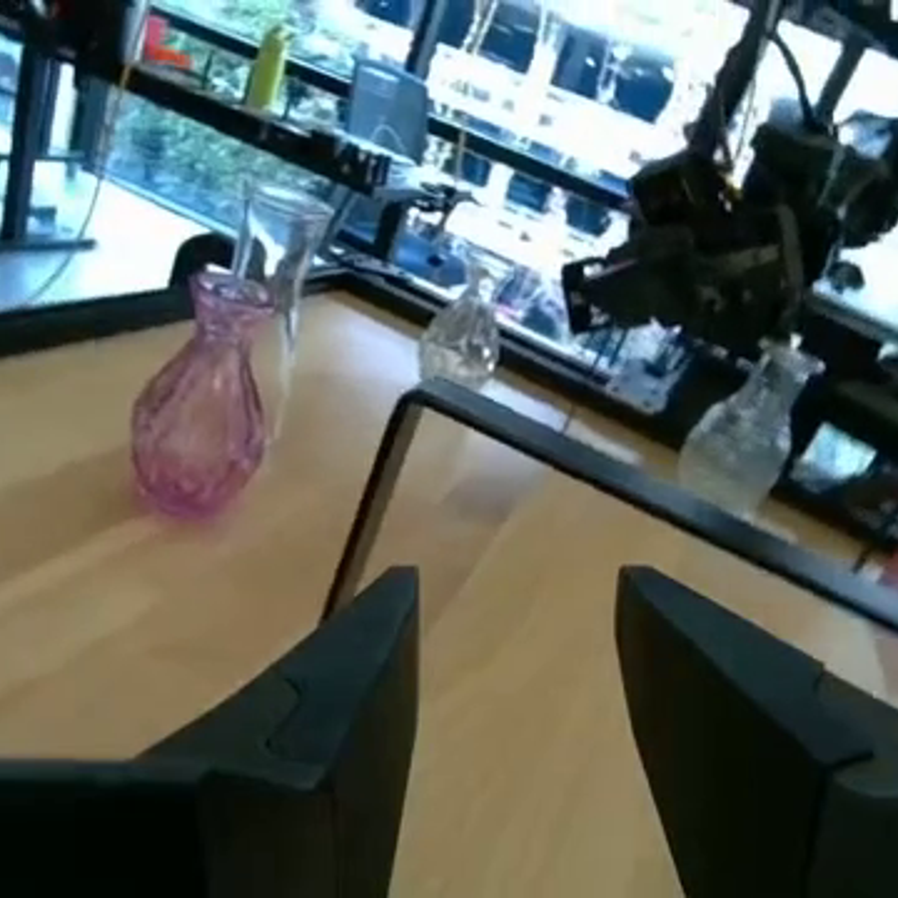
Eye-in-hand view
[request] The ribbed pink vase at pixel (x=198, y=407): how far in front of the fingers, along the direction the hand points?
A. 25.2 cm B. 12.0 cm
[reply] A
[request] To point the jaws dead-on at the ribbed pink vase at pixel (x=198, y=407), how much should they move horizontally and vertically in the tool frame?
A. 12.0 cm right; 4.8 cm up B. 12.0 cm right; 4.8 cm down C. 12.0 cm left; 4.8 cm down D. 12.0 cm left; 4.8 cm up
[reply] C
